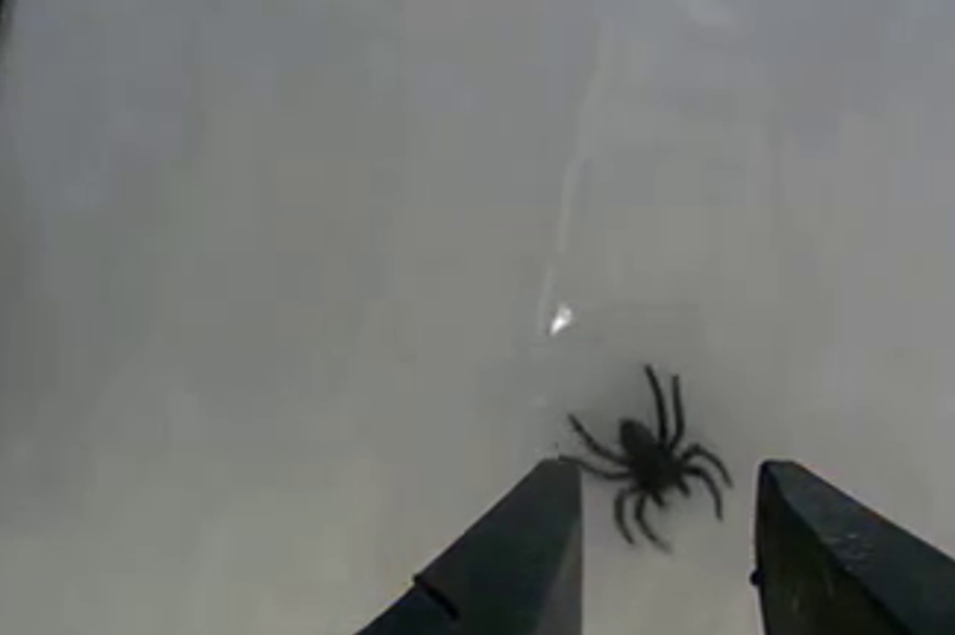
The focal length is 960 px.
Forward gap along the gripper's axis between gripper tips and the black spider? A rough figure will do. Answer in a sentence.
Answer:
Depth-wise, along the approach, the black spider lies in front of the fingers by 3 inches.
